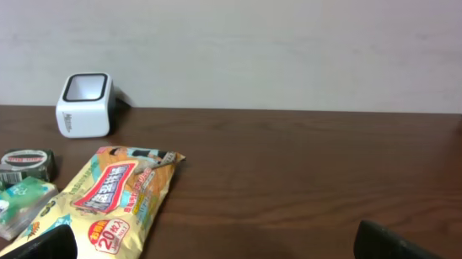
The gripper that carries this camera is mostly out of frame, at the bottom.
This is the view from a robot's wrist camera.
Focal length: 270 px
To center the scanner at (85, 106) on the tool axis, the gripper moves 21.4 cm left and 5.2 cm down.
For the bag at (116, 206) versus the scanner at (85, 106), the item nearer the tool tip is the bag.
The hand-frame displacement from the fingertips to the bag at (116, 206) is 10.0 cm left, 10.3 cm down and 16.5 cm forward.
